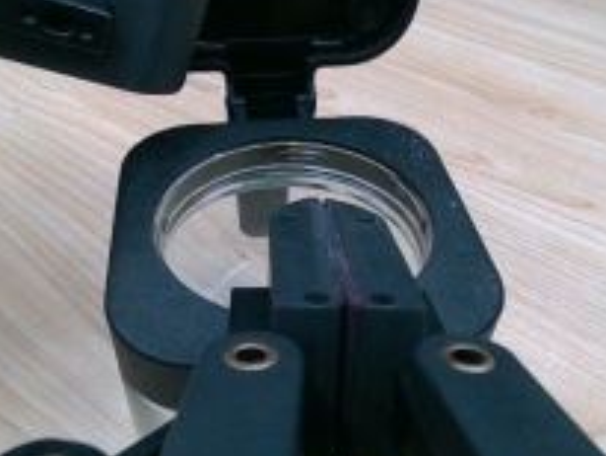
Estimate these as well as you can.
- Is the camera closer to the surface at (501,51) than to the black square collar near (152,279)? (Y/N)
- N
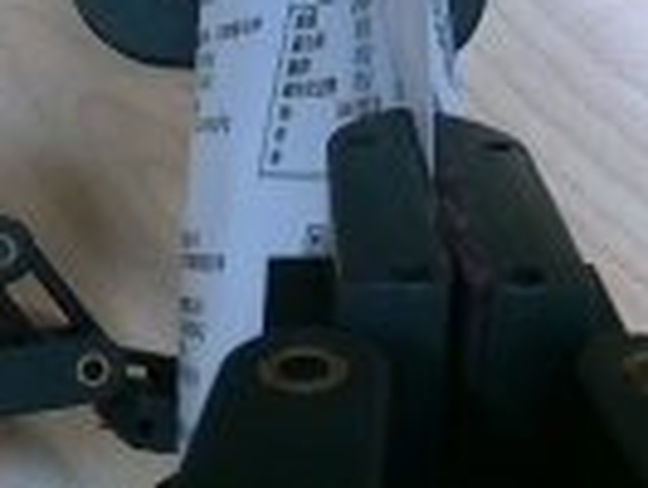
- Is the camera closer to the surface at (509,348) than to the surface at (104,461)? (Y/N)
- Y
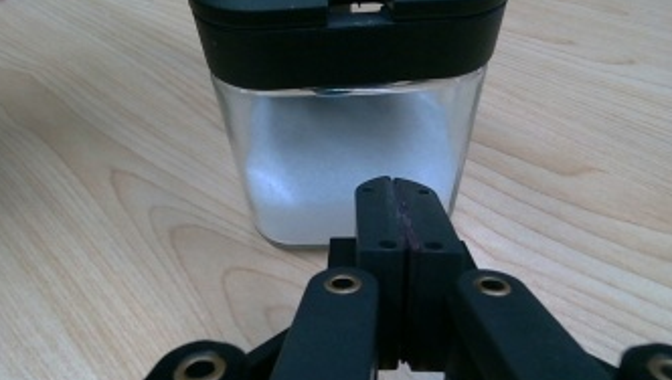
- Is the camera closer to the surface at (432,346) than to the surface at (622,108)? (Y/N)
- Y
